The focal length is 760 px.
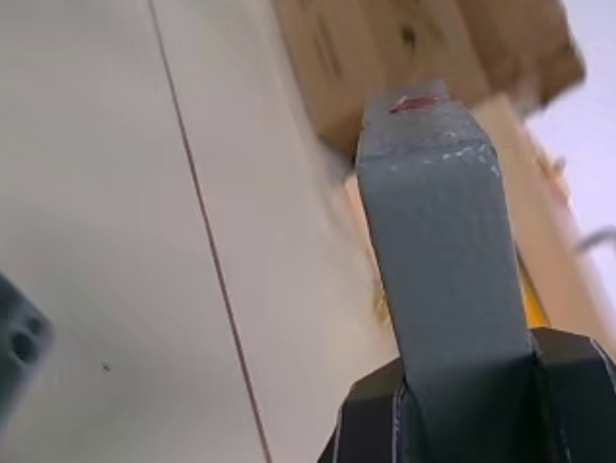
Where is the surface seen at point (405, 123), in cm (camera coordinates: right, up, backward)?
(1.2, 1.3, -9.6)

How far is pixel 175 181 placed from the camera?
13.13 inches

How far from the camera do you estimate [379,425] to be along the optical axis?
7.8 cm

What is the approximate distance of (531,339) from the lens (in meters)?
0.09

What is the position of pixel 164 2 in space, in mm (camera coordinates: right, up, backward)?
(-74, 118, -419)

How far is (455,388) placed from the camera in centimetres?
8.5

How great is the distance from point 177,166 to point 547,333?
0.885 feet

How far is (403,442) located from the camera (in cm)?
7.5

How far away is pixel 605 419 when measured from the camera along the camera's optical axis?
0.220ft

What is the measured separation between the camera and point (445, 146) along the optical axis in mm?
83

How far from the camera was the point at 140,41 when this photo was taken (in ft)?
1.23

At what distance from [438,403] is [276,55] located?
1.573 ft

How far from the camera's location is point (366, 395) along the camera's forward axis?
8.6cm

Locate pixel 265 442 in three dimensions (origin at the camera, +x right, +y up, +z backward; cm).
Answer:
(-1.7, -8.1, -28.9)
